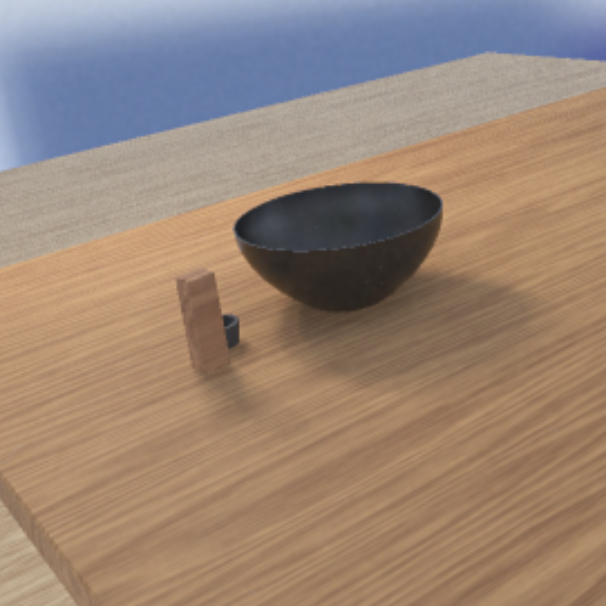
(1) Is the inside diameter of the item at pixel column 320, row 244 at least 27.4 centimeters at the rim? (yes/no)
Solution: No.
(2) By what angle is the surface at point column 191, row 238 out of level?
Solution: ~0 degrees.
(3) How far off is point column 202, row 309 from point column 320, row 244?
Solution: ~19.9 centimeters.
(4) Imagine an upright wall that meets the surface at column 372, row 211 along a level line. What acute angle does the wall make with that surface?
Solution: ~26 degrees.
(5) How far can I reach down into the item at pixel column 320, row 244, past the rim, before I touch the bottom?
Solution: ~6.8 centimeters.
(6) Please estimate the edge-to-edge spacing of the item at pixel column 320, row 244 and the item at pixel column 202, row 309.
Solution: ~5.1 centimeters.
